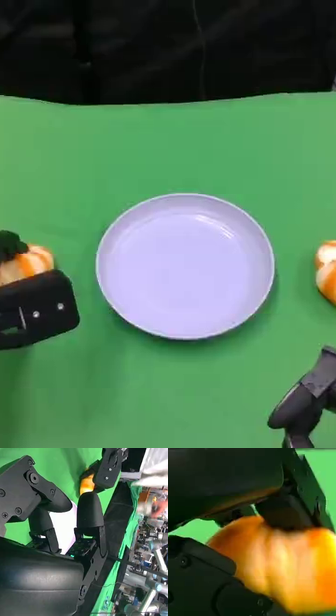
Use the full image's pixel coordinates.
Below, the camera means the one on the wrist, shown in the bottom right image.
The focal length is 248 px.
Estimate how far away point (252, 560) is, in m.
0.120
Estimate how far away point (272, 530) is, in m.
0.127
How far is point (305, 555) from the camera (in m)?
0.121
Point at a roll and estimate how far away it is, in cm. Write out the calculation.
Position in the image: (294, 565)
Endpoints: (282, 605), (295, 531)
Apparent span = sqrt((295 - 282)^2 + (605 - 531)^2) = 75 px
True span ≈ 3.8 cm
Distance = focal length * true span / apparent span = 248 * 3.8 / 75 = 12.6 cm
